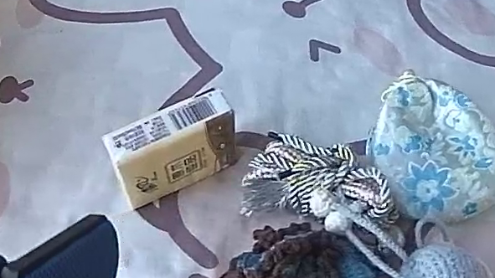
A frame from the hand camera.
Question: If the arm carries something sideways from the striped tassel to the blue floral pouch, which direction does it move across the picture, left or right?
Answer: right

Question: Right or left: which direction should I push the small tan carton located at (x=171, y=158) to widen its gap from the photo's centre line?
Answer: left

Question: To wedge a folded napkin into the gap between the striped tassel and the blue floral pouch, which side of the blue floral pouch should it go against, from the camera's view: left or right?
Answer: left

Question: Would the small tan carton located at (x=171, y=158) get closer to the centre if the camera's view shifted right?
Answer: no

